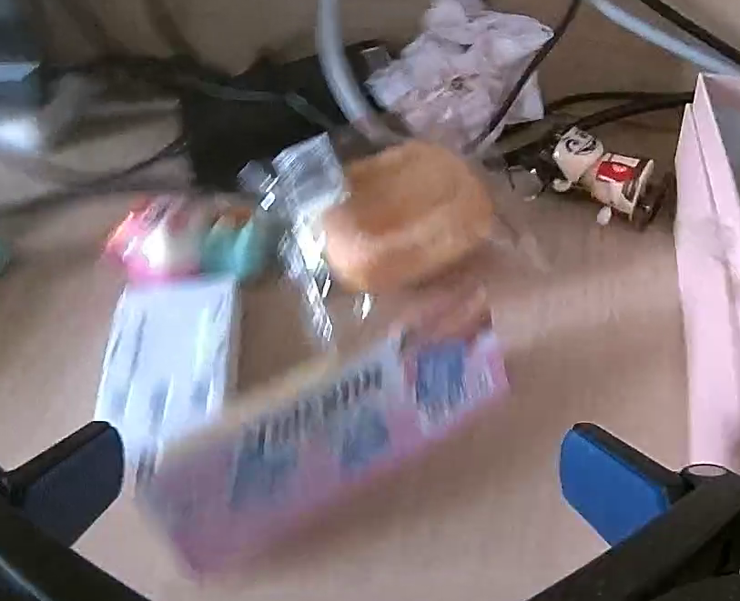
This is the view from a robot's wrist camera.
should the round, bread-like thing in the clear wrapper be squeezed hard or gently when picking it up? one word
gently
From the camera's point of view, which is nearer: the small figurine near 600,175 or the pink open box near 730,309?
the pink open box
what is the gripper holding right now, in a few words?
nothing, its jaws are open
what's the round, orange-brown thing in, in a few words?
a clear plastic wrapper
